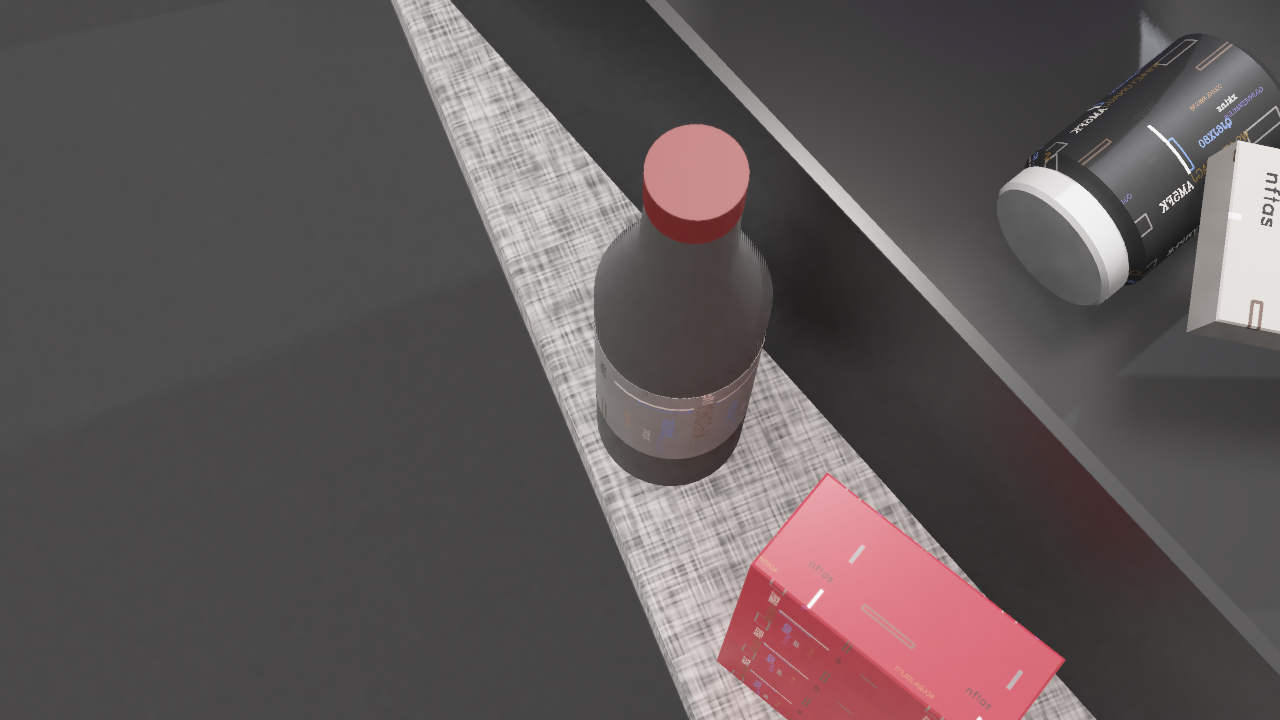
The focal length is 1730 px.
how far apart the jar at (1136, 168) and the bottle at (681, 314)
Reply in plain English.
approx 0.229 m
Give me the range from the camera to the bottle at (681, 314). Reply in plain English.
Approximately 0.543 m.
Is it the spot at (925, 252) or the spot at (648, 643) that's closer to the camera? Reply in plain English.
It's the spot at (925, 252).
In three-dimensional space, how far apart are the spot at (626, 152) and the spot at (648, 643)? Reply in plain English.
My estimate is 0.784 m.
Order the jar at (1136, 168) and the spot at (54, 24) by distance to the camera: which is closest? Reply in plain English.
The jar at (1136, 168), by the look of it.
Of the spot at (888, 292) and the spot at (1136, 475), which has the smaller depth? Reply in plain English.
Should be the spot at (888, 292).
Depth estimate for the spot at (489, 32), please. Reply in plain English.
I'd estimate 0.751 m.
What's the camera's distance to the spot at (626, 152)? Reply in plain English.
Close to 0.700 m.
